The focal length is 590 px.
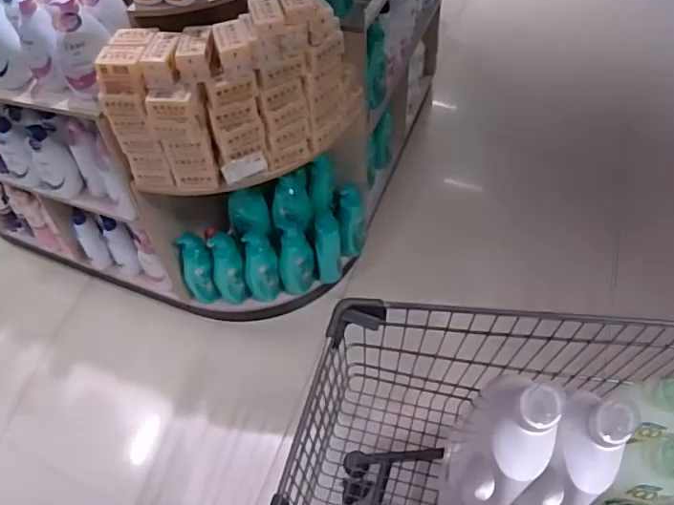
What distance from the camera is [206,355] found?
5.426 feet

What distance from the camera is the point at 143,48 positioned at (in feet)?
3.148

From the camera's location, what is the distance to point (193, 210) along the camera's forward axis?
1421mm

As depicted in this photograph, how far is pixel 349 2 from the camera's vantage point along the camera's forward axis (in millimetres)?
1180

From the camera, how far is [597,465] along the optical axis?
2.229 feet

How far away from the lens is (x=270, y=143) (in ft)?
3.758

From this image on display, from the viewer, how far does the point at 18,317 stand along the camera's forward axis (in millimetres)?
1715

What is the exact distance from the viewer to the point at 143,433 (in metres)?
1.507

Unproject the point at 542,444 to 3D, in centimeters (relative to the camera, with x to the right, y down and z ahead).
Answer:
(26.5, 24.8, 69.8)

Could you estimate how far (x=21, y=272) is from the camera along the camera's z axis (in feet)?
5.957
